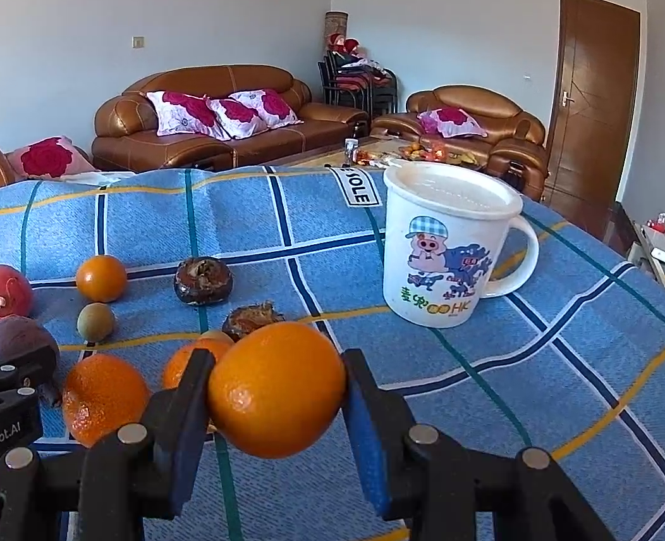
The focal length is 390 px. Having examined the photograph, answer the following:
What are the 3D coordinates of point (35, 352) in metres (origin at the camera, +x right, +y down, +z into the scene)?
(-0.137, 0.041, 0.140)

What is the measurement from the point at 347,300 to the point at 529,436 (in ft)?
0.53

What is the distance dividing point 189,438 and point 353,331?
0.19 metres

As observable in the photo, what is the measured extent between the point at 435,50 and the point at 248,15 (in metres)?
1.91

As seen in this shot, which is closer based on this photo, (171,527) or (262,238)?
(171,527)

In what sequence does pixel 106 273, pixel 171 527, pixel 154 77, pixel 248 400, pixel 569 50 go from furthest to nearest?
1. pixel 569 50
2. pixel 154 77
3. pixel 106 273
4. pixel 171 527
5. pixel 248 400

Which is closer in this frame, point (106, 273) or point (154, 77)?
point (106, 273)

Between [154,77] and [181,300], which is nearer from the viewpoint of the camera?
[181,300]

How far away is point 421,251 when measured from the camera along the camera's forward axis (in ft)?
0.79

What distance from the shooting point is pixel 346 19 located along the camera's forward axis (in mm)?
3772

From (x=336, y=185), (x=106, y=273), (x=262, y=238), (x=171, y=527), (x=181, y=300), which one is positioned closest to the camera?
(x=171, y=527)

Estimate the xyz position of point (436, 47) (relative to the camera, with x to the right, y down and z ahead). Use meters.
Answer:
(1.160, -2.274, 3.459)

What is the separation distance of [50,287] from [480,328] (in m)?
0.33

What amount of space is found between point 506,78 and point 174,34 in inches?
121.36

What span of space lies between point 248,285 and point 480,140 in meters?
3.19

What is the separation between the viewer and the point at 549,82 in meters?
3.09

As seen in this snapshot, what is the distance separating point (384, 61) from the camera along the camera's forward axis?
12.433 ft

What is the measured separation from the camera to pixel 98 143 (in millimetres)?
2071

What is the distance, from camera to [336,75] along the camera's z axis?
3.59 meters

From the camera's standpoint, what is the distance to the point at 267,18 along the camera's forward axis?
3.08 m

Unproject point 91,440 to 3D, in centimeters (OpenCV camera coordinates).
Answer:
(-10.4, 7.8, 13.6)

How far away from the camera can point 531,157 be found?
2647 mm

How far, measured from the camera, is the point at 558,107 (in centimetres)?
320.1
